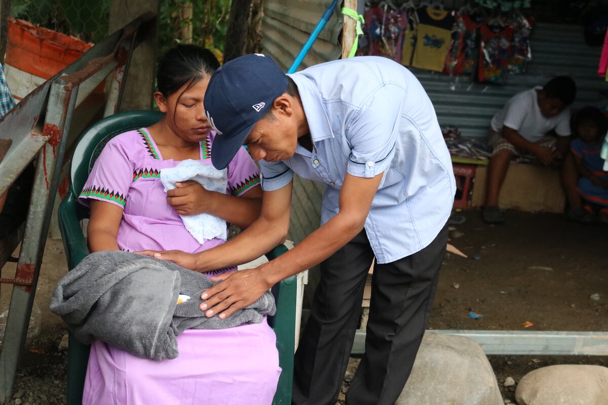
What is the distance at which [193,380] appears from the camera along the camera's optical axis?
1808mm

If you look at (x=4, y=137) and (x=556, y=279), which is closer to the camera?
(x=4, y=137)

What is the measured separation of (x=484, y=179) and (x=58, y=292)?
15.2 ft

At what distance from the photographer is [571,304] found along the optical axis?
164 inches

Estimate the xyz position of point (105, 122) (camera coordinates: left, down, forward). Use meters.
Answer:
(0.75, -0.30, 2.46)

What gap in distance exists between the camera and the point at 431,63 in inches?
239

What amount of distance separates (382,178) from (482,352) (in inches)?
52.0

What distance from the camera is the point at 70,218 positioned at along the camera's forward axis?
218 centimetres

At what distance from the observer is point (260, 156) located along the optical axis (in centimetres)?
185

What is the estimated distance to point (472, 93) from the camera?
246 inches

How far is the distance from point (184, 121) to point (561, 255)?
3664mm

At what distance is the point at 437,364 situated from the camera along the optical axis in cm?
286

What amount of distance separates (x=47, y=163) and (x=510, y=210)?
4.54 meters

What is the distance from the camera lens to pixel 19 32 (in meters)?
3.63

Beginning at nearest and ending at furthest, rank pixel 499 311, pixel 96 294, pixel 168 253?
pixel 96 294, pixel 168 253, pixel 499 311

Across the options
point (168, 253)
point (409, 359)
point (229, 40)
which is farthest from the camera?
point (229, 40)

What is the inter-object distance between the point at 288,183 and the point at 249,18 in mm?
4735

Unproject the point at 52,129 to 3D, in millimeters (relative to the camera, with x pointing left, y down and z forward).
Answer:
(851, -246, 2201)

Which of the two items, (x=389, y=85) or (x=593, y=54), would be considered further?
(x=593, y=54)

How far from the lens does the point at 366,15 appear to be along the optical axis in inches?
231

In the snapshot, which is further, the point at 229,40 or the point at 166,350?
the point at 229,40

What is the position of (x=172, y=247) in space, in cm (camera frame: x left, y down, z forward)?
(45, 15, 221)

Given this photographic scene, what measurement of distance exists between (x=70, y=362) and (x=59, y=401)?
33.6 inches
